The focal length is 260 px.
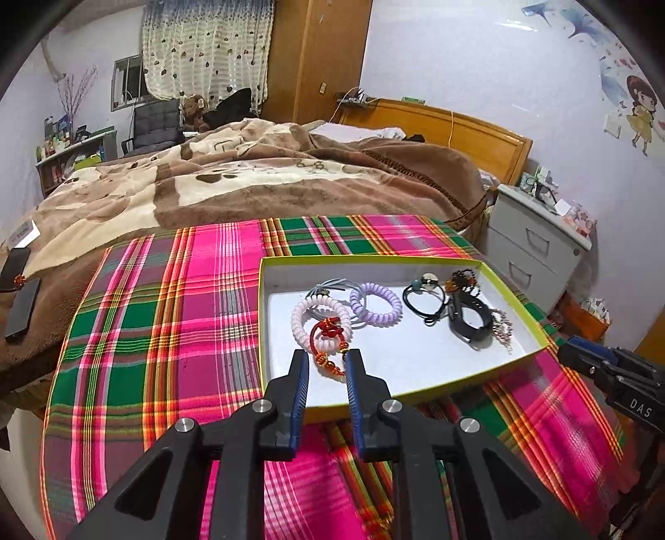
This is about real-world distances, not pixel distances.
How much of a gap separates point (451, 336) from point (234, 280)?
0.232m

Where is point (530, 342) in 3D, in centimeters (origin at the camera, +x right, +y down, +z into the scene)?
(22.7, 5.9, 21.8)

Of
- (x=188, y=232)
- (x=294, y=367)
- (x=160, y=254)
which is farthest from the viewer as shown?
(x=188, y=232)

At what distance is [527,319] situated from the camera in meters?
0.228

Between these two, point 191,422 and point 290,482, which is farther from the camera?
point 290,482

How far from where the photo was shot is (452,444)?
0.200 feet

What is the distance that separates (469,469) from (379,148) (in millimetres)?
1093

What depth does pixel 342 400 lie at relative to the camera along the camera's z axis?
173 millimetres

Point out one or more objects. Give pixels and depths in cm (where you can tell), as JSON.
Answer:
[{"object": "red beaded cord bracelet", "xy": [331, 345]}, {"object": "pink coil hair tie", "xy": [306, 314]}, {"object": "black smart band", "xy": [470, 320]}, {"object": "black hair tie", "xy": [424, 297]}, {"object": "plaid cloth", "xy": [166, 332], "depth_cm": 19.2}, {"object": "rhinestone clip", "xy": [503, 328], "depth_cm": 23.6}]

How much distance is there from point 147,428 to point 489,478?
0.636 feet

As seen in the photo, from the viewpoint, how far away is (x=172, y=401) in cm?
14.7

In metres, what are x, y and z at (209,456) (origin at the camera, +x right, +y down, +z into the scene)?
(-0.038, 0.052, 0.062)

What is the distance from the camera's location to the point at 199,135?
1.067m

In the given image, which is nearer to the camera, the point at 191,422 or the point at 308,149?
the point at 191,422

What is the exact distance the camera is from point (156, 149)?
4.584 feet

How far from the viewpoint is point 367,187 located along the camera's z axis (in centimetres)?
72.7

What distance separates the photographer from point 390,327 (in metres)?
0.231

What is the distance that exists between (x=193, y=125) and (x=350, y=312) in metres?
2.405
